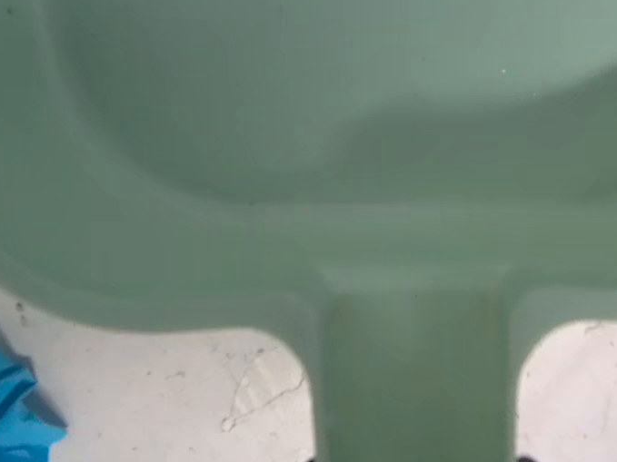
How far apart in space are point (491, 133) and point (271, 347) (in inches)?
2.67

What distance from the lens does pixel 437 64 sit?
3.91 inches

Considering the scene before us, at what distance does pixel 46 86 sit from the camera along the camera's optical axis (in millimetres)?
108

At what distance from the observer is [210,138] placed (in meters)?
0.109

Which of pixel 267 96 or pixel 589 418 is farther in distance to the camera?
pixel 589 418

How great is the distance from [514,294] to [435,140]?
1.43 inches

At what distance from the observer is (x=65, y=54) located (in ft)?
0.357

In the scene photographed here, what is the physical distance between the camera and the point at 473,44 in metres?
0.097

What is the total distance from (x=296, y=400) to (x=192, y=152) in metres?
0.062

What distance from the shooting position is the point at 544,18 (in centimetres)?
9.4

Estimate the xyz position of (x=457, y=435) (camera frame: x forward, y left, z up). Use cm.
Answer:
(7.7, -1.9, -2.3)

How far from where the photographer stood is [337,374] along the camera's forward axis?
0.261ft

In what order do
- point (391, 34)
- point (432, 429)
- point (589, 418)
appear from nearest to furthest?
point (432, 429) < point (391, 34) < point (589, 418)

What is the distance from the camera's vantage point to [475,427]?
0.250 feet

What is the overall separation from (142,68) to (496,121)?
6.0 centimetres

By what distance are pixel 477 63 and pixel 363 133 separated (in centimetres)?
2.2

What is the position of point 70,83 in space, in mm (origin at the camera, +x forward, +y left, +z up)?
(110, 38, 24)

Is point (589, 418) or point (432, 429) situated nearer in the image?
point (432, 429)

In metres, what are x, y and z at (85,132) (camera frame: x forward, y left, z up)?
(0.110, 0.036, 0.016)

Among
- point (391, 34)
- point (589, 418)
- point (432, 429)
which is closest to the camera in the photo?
point (432, 429)

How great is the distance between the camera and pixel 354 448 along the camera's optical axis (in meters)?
0.079
